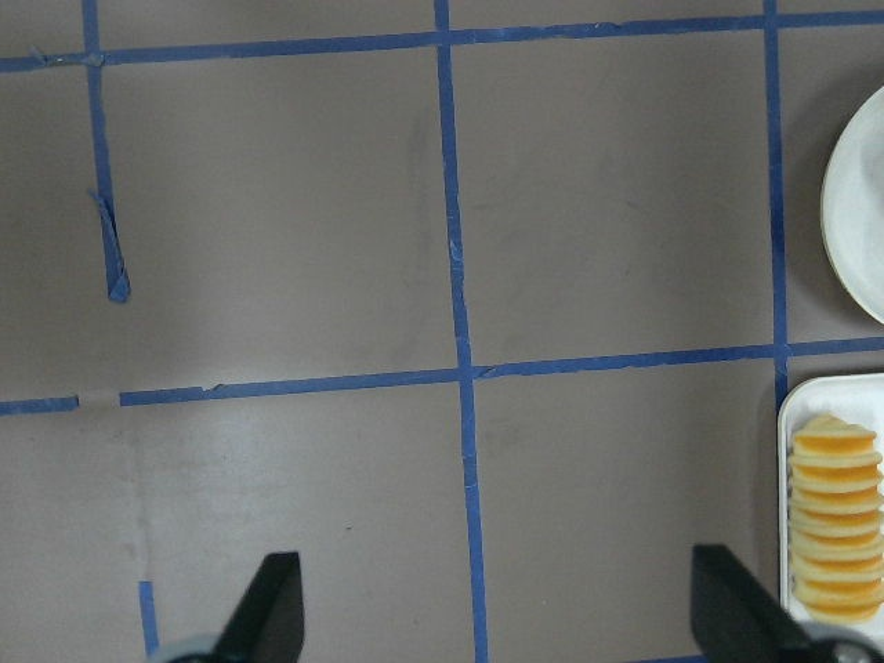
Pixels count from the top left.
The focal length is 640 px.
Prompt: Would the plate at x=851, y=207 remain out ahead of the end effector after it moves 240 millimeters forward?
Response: Yes

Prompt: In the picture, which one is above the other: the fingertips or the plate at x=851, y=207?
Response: The plate at x=851, y=207

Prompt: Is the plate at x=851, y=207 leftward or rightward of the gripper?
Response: Right

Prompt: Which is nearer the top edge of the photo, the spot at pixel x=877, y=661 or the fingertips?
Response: The fingertips

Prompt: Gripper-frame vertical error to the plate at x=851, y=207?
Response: Up: 114 millimeters

